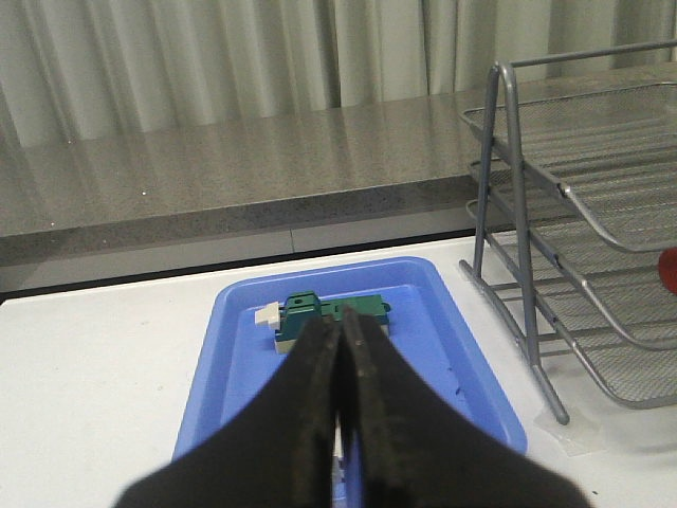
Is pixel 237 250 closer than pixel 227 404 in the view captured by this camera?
No

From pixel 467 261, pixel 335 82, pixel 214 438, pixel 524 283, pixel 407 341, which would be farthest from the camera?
pixel 335 82

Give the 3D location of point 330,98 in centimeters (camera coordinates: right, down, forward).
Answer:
(-2.1, -31.1, 122.9)

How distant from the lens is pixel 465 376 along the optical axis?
46.1 cm

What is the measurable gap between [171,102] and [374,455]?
1.264 m

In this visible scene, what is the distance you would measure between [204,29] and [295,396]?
1.194 metres

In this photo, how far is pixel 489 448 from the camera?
2.65 inches

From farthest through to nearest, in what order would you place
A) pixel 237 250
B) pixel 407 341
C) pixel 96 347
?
pixel 237 250
pixel 96 347
pixel 407 341

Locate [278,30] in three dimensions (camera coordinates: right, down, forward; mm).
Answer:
(-137, -450, 1173)

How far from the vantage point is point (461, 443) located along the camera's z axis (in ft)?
0.223

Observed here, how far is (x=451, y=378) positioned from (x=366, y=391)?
1.403 ft

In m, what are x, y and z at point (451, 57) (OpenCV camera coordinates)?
(0.255, -0.394, 1.188)

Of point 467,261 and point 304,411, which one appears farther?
point 467,261

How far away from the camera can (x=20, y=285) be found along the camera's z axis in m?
0.739

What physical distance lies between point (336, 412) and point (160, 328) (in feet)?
1.891

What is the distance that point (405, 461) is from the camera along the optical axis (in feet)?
0.207

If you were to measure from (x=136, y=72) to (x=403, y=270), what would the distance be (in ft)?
2.755

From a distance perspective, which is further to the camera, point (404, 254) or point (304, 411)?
point (404, 254)

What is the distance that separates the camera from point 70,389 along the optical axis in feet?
1.777

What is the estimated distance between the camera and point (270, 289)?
0.637m

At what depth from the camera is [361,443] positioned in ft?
0.240

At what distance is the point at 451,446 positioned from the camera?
0.067 metres

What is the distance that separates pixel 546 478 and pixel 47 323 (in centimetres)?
73.2
